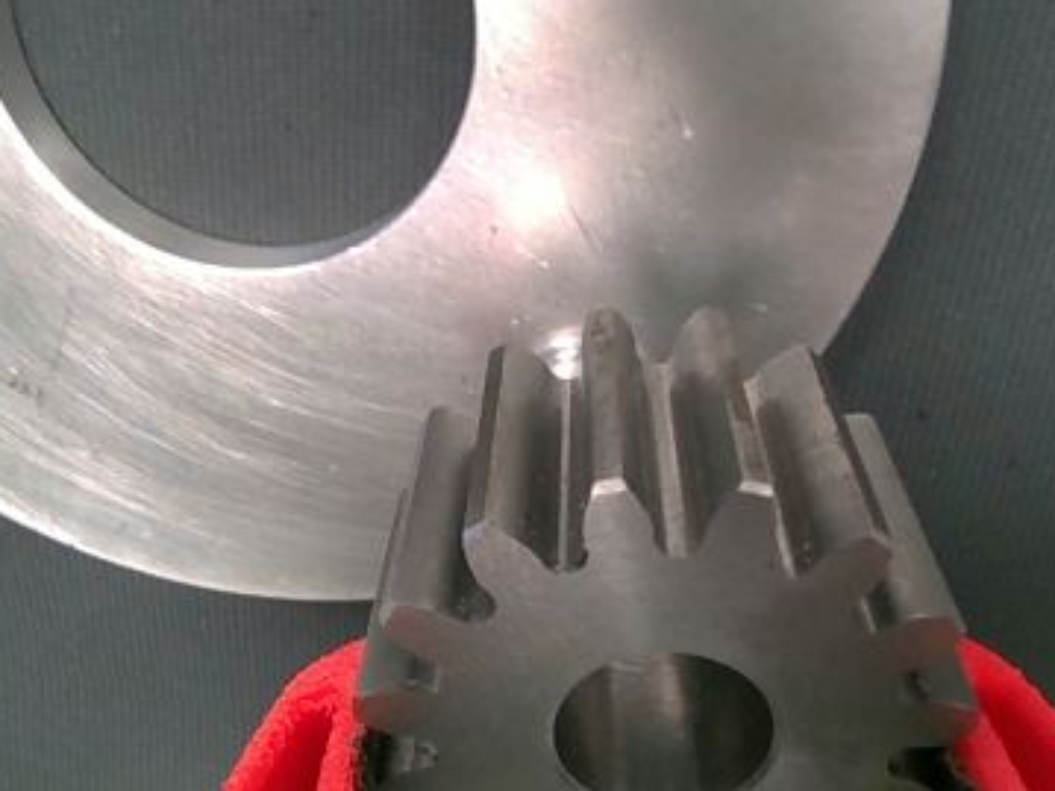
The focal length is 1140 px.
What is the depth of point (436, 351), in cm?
12.3
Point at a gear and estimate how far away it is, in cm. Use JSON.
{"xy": [665, 627], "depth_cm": 7.4}
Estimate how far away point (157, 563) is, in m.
0.140
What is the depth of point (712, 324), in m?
0.093
